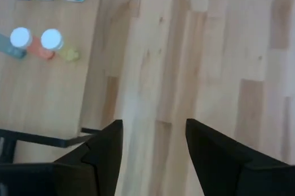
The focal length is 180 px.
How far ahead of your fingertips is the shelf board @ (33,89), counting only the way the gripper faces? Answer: 17.6 cm
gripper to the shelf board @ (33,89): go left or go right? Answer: Left
